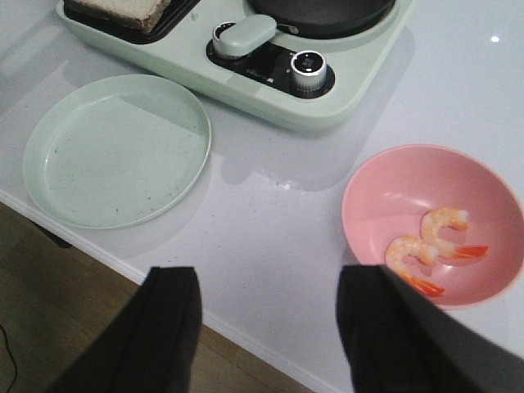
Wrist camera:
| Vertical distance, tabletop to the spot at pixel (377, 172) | 48 millimeters. |
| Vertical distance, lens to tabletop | 342 millimeters. |
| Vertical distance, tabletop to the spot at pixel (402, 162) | 48 millimeters. |
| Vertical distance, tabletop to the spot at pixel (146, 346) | 259 millimeters. |
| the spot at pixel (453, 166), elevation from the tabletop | 49 millimeters. |
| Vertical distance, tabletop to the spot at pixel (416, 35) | 0 millimeters. |
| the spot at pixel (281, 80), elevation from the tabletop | 61 millimeters. |
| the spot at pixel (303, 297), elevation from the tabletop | 0 millimeters. |
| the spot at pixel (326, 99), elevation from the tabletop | 60 millimeters. |
